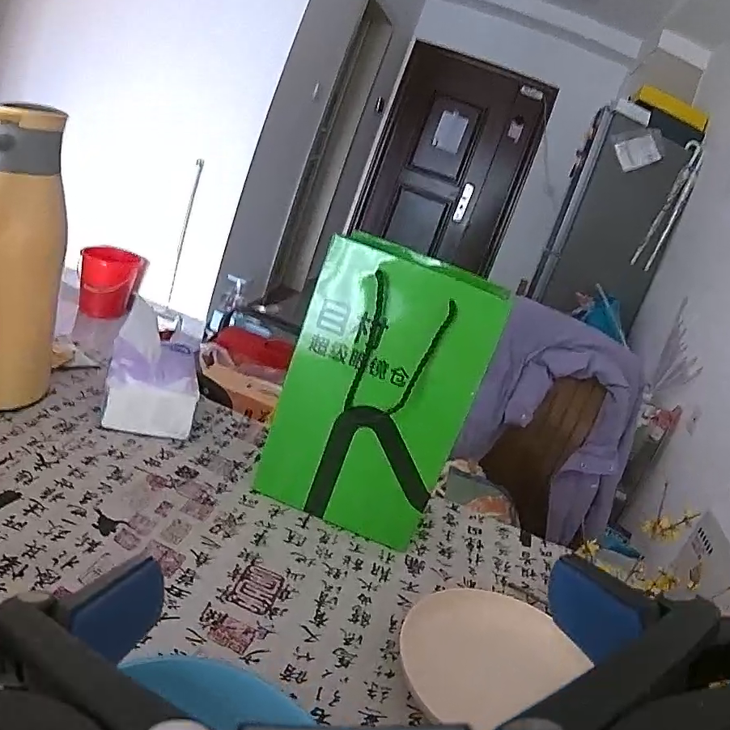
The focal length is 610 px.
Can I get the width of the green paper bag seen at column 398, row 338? 17.3 centimeters.
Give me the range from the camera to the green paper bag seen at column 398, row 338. 55.7 centimeters.
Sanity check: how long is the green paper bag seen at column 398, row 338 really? 28.6 centimeters.
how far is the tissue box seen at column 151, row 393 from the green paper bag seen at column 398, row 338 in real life 27.8 centimeters.
